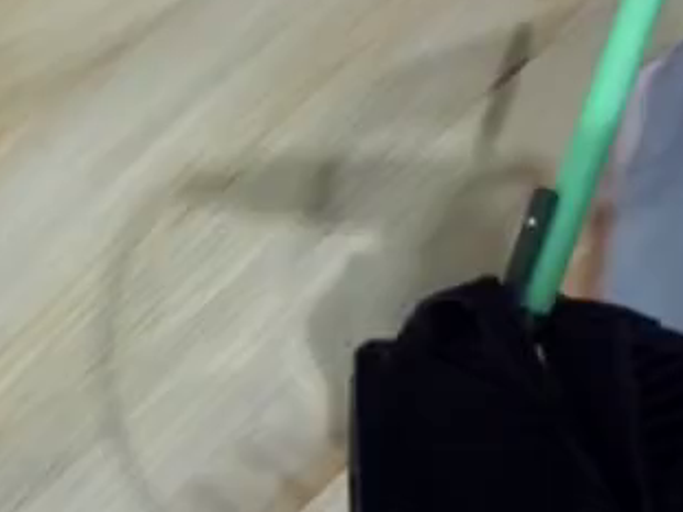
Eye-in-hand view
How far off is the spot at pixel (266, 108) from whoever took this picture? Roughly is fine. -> 394 millimeters
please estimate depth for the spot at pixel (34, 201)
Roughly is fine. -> 394 millimeters
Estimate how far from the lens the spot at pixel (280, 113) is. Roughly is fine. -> 394 millimeters
